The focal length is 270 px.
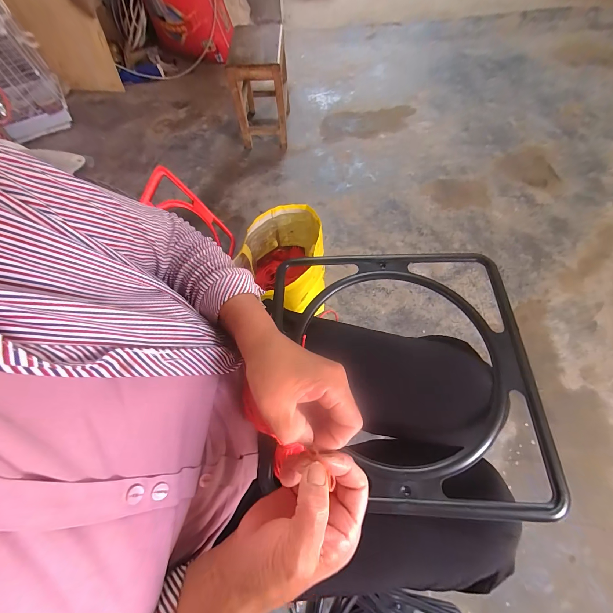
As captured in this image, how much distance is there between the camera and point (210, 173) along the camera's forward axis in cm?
112.7

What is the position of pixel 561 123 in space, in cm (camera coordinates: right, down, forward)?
(105.1, -75.7, 110.9)

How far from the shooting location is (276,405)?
0.210 meters

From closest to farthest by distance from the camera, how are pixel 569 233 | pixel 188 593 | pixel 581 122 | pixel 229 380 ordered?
pixel 188 593, pixel 229 380, pixel 569 233, pixel 581 122

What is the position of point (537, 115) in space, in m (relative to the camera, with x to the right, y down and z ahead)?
(0.970, -0.804, 1.128)

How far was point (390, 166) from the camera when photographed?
41.83 inches

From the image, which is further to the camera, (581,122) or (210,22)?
(210,22)

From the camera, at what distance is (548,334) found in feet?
2.595

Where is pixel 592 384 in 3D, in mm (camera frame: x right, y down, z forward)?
(774, 212, 728)

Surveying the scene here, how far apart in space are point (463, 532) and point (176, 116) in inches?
70.61

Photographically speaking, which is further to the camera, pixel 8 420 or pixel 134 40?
pixel 134 40

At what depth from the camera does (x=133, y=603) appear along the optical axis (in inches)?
7.84

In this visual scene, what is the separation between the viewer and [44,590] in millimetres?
163

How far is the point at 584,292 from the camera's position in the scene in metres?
0.832

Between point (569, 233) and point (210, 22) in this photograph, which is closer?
point (569, 233)

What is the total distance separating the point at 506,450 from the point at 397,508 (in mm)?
577

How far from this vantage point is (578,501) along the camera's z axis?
64.1 cm

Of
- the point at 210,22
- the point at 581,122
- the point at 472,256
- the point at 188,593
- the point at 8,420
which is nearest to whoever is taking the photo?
the point at 8,420

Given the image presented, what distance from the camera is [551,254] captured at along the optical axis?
889 mm

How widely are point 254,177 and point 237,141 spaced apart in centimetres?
25.7

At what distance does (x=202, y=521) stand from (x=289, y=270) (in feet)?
1.916

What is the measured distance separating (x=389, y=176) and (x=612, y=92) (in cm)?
108.5

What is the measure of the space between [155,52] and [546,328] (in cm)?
215.3
